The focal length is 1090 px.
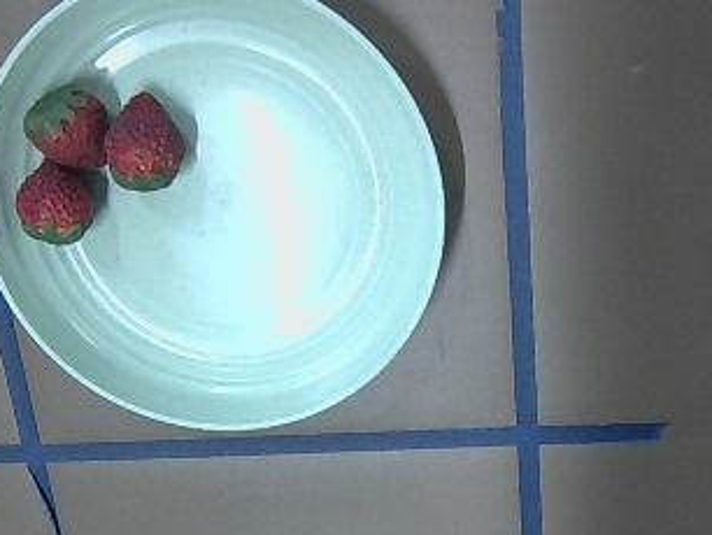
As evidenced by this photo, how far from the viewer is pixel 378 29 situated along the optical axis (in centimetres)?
44.7

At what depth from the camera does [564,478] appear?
497 millimetres

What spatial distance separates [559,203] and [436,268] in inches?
2.36

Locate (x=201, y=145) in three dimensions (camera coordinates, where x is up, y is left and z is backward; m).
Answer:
(0.051, 0.065, -0.468)

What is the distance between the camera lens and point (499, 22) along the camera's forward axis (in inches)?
17.26

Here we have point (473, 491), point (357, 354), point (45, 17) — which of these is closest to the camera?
point (45, 17)

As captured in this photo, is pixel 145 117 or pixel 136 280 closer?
pixel 145 117

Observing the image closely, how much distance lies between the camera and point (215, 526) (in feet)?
1.75

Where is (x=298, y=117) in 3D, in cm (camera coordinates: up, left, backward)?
(6.2, 2.3, -45.7)

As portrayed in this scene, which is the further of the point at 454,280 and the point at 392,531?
the point at 392,531

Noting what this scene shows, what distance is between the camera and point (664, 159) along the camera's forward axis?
445mm

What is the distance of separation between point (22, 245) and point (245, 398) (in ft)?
0.38

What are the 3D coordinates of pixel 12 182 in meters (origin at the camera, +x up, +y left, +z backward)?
(0.036, 0.146, -0.478)

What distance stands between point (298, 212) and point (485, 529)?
0.18 meters

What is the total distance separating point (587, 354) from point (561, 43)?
136 millimetres

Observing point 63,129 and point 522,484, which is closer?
point 63,129

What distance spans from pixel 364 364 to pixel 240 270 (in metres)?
0.07

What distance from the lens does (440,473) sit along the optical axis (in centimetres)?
50.6

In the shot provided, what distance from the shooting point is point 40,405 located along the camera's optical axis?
0.53 m

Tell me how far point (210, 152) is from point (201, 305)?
0.228ft

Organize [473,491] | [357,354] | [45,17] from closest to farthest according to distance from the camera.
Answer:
[45,17]
[357,354]
[473,491]

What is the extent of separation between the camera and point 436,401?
495 millimetres

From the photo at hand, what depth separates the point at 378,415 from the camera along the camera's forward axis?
1.645 feet
